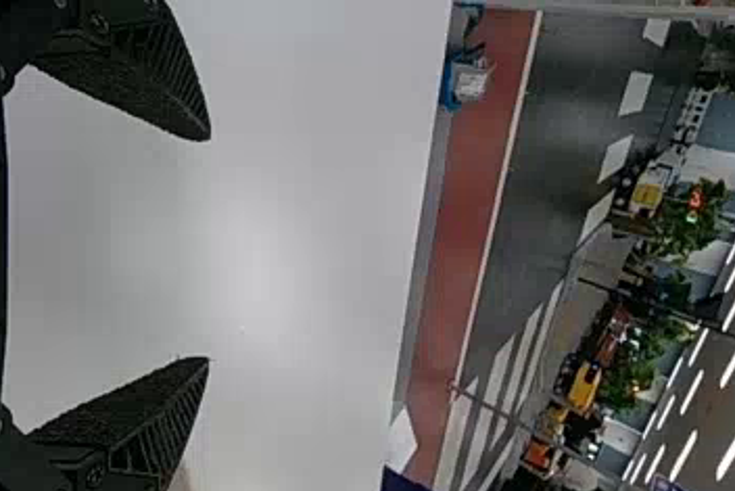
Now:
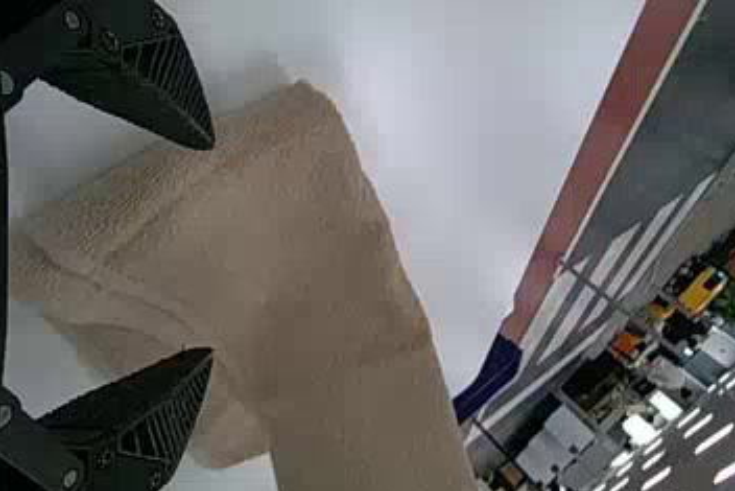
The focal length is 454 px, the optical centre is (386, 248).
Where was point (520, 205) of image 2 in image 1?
[368, 372]
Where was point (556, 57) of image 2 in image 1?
[364, 255]
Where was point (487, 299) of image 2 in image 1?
[360, 465]
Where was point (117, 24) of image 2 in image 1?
on the gripper
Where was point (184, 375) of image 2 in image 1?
on the gripper
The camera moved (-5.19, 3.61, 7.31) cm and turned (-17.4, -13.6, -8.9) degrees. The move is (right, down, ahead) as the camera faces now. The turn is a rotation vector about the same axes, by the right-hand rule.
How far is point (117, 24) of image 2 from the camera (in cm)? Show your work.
Match in image 1: it moves with the camera, so can't triangulate
Depth by eye ~ 12.6 cm
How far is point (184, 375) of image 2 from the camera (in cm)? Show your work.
Match in image 1: it moves with the camera, so can't triangulate
Depth by eye ~ 16.8 cm
